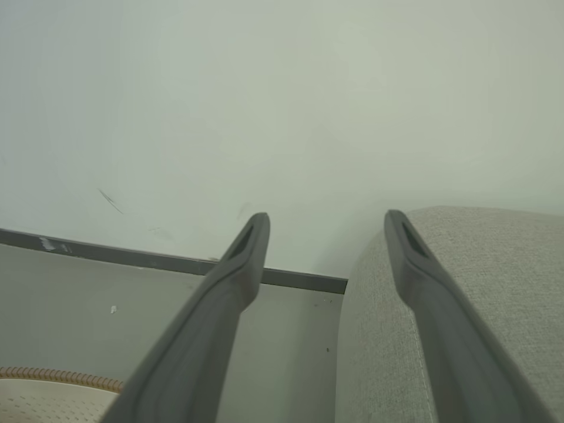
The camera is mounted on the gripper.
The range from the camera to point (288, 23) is 12.9 inches.
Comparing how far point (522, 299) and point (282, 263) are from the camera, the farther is point (282, 263).
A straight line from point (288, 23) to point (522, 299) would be 13.6 inches long.
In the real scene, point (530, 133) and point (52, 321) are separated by 31.6 inches, point to point.
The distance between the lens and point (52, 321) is 21.6 inches.
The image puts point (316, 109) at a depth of 14.9 inches.
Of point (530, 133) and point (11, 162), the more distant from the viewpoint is point (11, 162).
